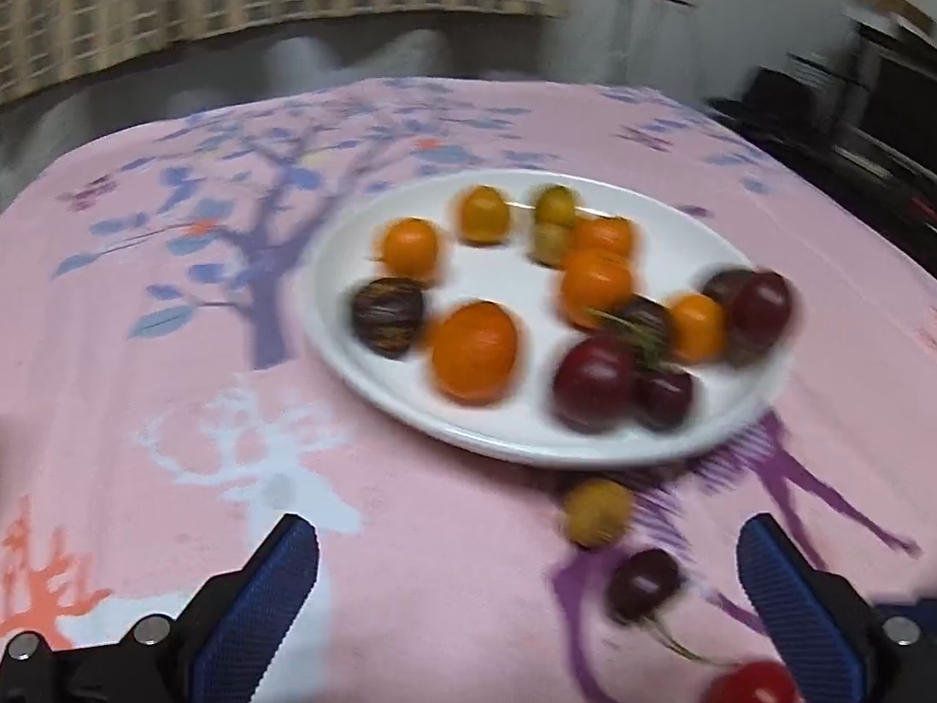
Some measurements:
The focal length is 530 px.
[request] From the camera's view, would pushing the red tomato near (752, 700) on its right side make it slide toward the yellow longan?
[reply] yes
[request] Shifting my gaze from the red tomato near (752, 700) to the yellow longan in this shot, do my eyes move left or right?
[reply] left
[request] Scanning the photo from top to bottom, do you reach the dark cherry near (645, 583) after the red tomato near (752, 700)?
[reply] no
